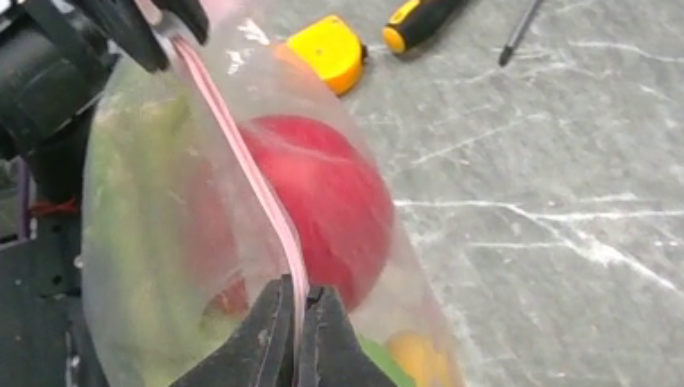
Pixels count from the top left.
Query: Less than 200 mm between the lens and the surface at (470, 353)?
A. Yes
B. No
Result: B.
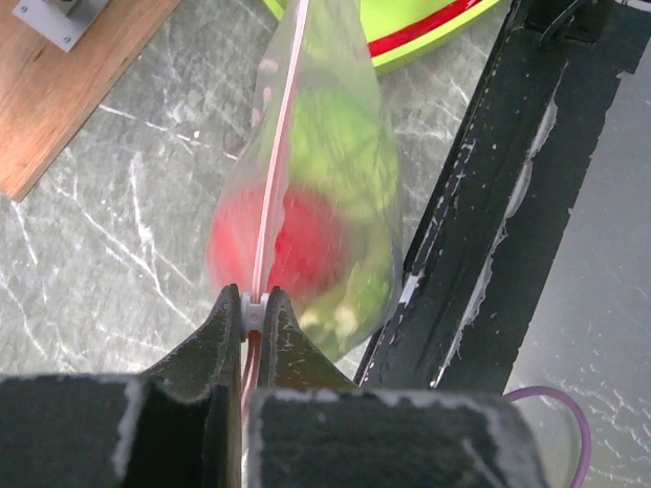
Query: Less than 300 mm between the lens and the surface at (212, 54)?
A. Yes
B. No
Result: B.
